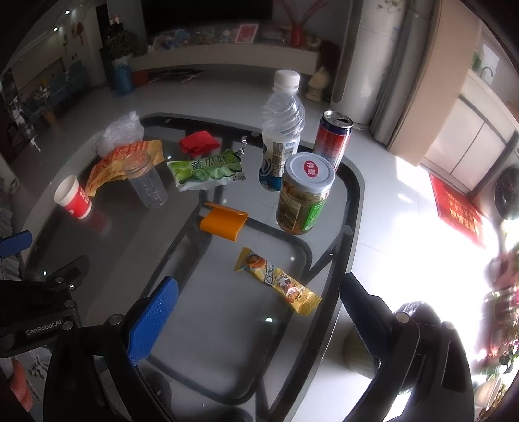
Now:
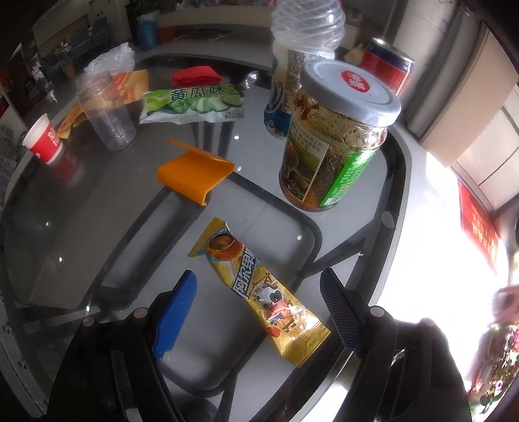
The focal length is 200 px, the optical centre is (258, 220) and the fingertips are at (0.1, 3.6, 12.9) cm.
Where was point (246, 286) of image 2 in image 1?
[271, 279]
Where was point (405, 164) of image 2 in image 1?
[359, 188]
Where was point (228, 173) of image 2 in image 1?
[245, 219]
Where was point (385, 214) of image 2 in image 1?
[345, 227]
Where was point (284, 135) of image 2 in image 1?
[275, 190]
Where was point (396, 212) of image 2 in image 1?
[353, 224]
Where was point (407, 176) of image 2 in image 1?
[361, 197]
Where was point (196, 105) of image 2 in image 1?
[213, 174]
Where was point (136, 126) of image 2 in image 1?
[167, 189]
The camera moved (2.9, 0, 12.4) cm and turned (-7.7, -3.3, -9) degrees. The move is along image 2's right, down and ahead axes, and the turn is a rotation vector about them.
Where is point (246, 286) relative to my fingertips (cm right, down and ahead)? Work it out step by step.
Same point in image 1: (271, 279)
Lens distortion: small
Without the rotation = (271, 279) rotated by (7.7, 3.3, 9) degrees = (275, 253)
Parallax in y = 253 - 286 = -33 px
Pixels from centre = 253 - 220 = 33 px
Depth = (focal length · move down - pixels from centre · move ahead) / parallax = (200 · 0 - 33 · 12.4) / (-33) = (0 - 409.2) / (-33) = -409.2 / (-33) = 12.4 cm
Right of the camera ≈ -0.8 cm
Down from the camera ≈ 4.3 cm
From the fingertips = (right, down, depth) - fingertips = (-0.8, 4.3, 12.4) - (0.1, 3.6, 12.9) = (-0.9, 0.7, -0.5) cm
Is that point where the fingertips would close? yes
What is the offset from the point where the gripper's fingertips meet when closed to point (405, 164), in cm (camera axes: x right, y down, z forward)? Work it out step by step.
Same point in image 1: (359, 188)
Lens distortion: too large to triangulate
Depth ≈ 21.7 cm
Right of the camera ≈ 20.6 cm
Down from the camera ≈ -7.9 cm
From the fingertips = (right, down, depth) - fingertips = (20.6, -7.9, 21.7) - (0.1, 3.6, 12.9) = (20.5, -11.5, 8.8) cm
Is that point where the fingertips would close? no
